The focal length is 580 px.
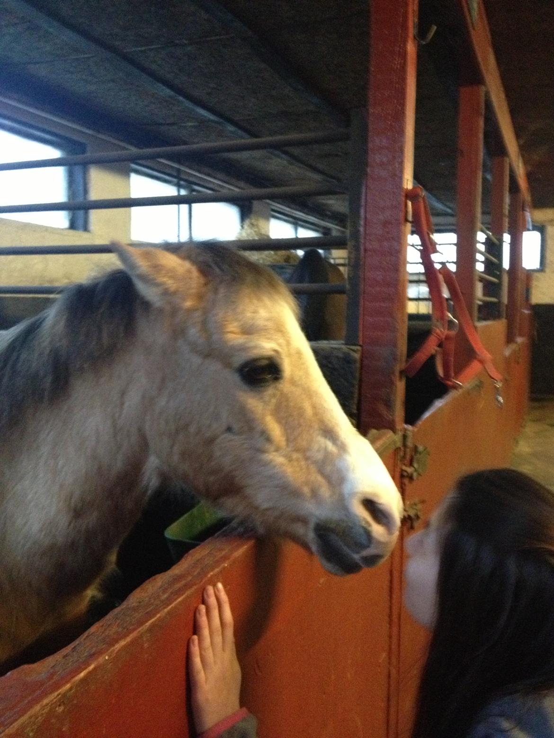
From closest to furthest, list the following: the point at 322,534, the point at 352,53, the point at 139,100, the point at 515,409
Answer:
the point at 322,534, the point at 352,53, the point at 139,100, the point at 515,409

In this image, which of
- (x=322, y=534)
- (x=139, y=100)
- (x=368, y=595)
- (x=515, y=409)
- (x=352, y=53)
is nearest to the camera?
(x=322, y=534)

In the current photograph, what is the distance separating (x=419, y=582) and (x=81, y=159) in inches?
87.8

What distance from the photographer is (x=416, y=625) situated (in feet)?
7.18

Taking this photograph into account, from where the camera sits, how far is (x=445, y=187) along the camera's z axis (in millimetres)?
8344

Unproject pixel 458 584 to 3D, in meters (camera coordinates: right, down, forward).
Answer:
(0.34, 0.41, 1.10)

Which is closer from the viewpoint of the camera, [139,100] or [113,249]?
[113,249]

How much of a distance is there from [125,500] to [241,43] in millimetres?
3060

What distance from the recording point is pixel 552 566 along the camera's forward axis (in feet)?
3.30

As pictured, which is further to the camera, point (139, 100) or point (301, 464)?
point (139, 100)

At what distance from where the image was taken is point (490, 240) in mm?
4176

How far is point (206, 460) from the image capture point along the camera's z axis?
4.16ft

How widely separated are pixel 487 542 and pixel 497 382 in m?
1.21

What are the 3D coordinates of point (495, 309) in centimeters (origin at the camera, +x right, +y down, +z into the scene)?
(185, -51, 489)

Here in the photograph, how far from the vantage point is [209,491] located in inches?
50.7

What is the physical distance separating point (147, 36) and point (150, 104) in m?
1.49

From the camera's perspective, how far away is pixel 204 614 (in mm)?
867

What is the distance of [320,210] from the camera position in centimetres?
1093

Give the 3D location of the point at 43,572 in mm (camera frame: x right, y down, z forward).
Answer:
(-544, 474, 1345)

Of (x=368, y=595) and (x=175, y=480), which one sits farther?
(x=368, y=595)

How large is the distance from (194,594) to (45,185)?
4.88 metres

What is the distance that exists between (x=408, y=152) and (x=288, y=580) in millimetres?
1322

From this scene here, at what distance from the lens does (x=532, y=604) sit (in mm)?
1001
